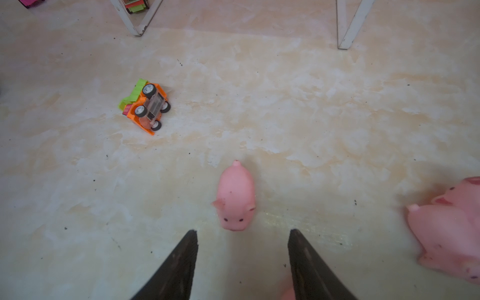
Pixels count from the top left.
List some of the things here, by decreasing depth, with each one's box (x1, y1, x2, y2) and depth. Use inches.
- white metal frame: [110, 0, 163, 36], 9.5 in
- white metal frame: [336, 0, 375, 50], 7.6 in
- orange toy truck: [123, 83, 171, 135], 6.6 in
- pink pig toy: [212, 160, 256, 231], 4.9 in

